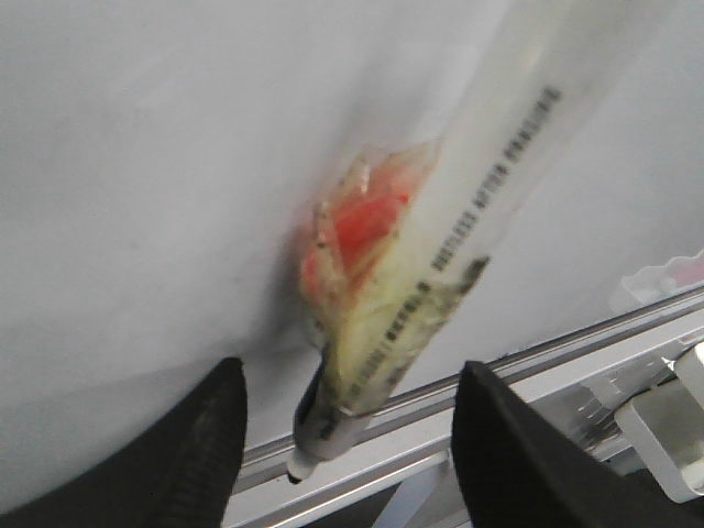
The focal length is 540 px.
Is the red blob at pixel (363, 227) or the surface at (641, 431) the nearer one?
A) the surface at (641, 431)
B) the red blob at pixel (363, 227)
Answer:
B) the red blob at pixel (363, 227)
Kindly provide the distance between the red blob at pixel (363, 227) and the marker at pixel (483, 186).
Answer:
1 inch.
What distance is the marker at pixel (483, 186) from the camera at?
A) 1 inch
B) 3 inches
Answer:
B) 3 inches
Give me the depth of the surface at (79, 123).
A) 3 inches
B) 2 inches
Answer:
A) 3 inches
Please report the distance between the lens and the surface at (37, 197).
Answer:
3 inches.
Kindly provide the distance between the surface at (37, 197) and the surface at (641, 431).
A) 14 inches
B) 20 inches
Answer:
B) 20 inches
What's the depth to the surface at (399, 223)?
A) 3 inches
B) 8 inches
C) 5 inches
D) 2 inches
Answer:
A) 3 inches
